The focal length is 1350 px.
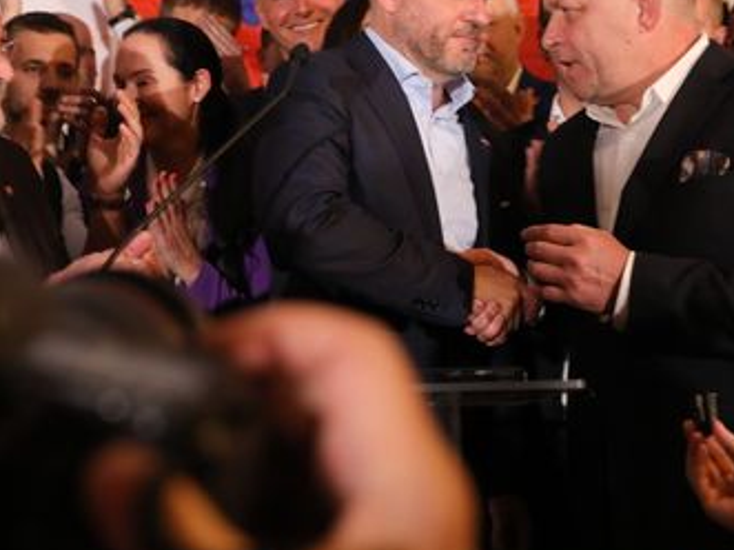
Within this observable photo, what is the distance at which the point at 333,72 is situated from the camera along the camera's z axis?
3372 millimetres

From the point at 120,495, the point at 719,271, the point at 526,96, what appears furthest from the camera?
the point at 526,96

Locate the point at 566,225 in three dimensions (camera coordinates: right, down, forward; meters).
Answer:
(0.43, -0.11, 2.92)

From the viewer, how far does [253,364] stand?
0.47 m

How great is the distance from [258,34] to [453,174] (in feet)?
11.4

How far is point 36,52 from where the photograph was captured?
5.12 meters

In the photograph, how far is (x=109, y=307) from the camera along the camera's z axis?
463 millimetres

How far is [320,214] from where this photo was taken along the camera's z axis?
315 cm

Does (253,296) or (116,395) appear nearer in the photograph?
(116,395)

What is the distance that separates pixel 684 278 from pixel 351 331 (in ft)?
7.28

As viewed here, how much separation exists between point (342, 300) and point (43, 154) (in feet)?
6.50

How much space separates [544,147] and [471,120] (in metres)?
0.46

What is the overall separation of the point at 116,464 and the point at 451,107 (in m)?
3.16

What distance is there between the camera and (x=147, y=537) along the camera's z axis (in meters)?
0.41

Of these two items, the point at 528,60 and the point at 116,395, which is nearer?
the point at 116,395

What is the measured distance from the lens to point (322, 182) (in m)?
3.22

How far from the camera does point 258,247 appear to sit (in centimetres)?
385

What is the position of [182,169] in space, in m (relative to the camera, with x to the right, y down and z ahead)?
(-0.57, -0.32, 4.11)

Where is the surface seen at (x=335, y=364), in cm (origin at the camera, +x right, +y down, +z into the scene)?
(-1, 3, 46)

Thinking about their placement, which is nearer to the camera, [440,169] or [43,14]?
[440,169]

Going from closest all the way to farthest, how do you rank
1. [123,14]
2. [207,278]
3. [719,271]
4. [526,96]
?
1. [719,271]
2. [207,278]
3. [526,96]
4. [123,14]

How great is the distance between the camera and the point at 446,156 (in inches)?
138

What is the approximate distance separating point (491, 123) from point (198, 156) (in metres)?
0.94
